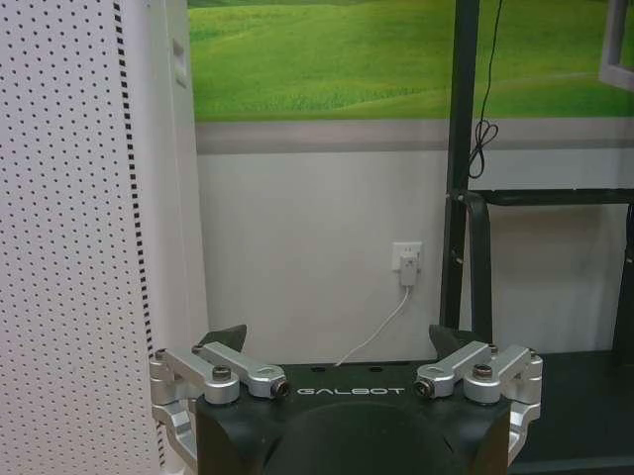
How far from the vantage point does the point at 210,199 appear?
41.77 inches

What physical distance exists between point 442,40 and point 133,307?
37.83 inches

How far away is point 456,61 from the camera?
89.7 cm

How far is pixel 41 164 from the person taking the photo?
20.85 inches

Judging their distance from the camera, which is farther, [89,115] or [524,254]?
[524,254]

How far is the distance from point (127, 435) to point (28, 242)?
33.6 centimetres

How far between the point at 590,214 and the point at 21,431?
1.398 meters

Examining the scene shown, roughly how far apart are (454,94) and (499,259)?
495 mm

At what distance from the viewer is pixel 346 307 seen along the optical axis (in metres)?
1.138

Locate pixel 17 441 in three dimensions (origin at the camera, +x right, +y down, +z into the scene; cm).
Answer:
(-47.8, 31.5, 61.2)

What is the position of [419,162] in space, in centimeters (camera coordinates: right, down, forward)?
(27.3, -22.0, 106.4)

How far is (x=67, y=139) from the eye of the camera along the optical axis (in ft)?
1.720

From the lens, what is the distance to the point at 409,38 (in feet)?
3.275

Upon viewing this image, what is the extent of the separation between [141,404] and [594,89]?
1.297 m

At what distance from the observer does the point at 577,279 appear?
3.769 feet

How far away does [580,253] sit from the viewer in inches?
44.59

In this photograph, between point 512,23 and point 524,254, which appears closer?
point 512,23

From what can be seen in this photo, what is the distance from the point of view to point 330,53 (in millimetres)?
998

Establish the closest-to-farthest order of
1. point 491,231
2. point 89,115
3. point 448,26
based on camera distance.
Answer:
1. point 89,115
2. point 448,26
3. point 491,231

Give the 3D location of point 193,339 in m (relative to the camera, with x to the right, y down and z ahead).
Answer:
(-0.242, 0.187, 0.750)

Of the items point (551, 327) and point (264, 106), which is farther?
point (551, 327)

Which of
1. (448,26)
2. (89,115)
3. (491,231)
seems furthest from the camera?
(491,231)

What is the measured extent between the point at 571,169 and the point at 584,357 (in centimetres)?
54.6
